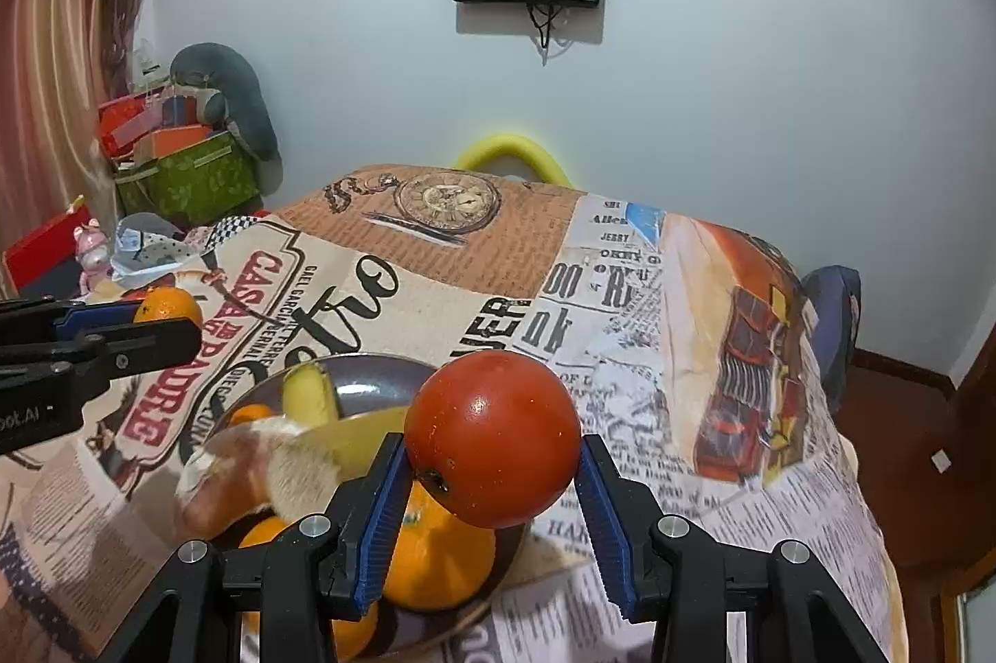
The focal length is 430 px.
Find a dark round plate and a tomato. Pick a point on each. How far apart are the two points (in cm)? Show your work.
Dark round plate: at (370, 381), depth ≈ 26.9 cm
Tomato: at (492, 434), depth ≈ 9.6 cm
Gap across the image ≈ 7.8 cm
Depth gap = 26.9 − 9.6 = 17.3 cm
Total distance = √(gap across the image² + depth gap²) = √(7.8² + 17.3²) = 19.0 cm
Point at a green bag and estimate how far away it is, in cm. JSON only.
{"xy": [202, 180], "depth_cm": 113.5}
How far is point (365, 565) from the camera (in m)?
0.066
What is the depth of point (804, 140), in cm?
86.6
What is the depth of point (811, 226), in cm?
100.6
